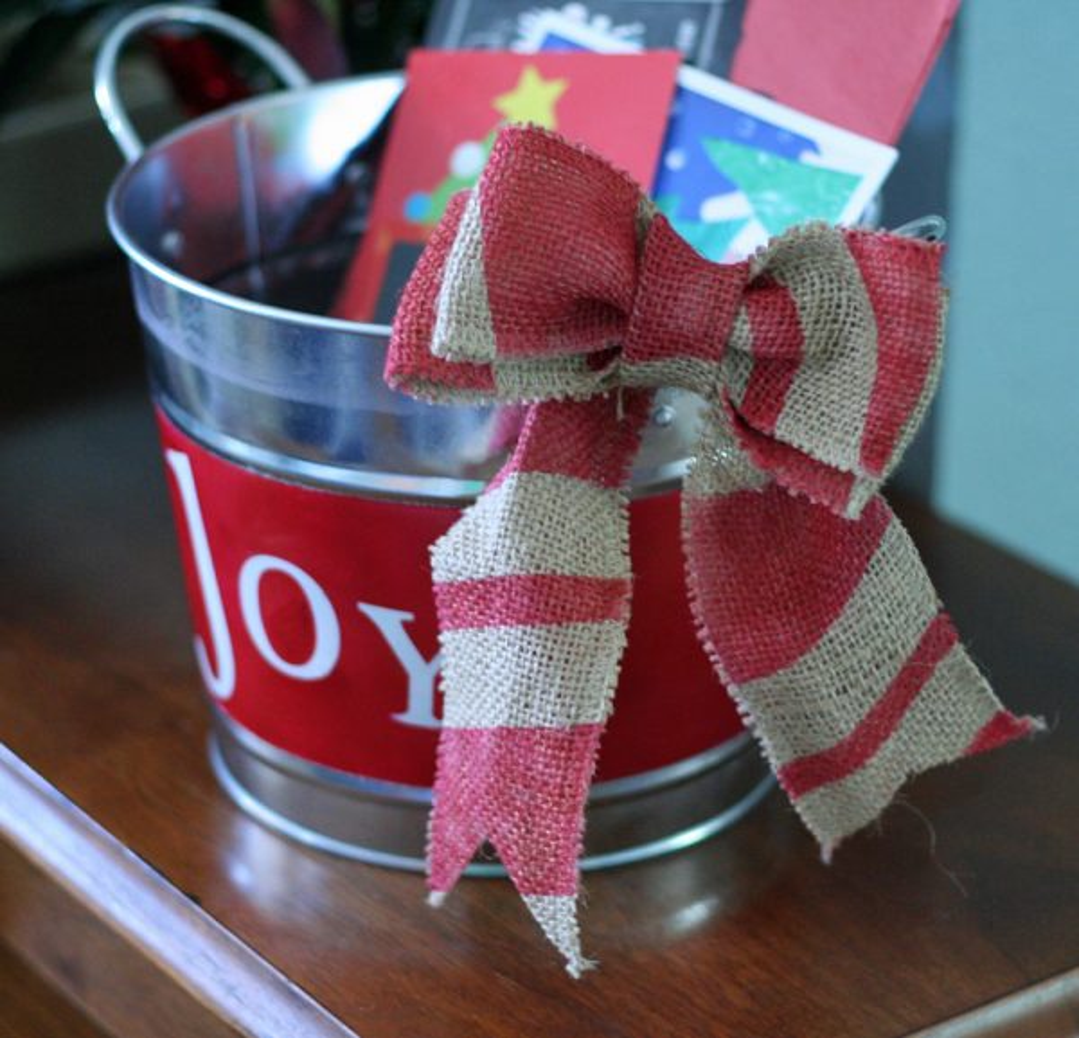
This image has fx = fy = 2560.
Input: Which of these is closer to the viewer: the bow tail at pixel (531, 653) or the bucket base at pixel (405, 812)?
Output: The bow tail
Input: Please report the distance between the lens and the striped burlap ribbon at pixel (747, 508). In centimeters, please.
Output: 71.4 centimeters
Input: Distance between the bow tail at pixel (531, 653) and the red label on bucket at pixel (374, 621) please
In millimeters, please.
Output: 83 millimeters
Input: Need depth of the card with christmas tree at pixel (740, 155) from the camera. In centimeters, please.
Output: 85.2 centimeters
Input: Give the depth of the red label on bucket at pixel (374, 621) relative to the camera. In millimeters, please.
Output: 765 millimeters
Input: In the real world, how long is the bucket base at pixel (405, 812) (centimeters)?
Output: 16.9 centimeters
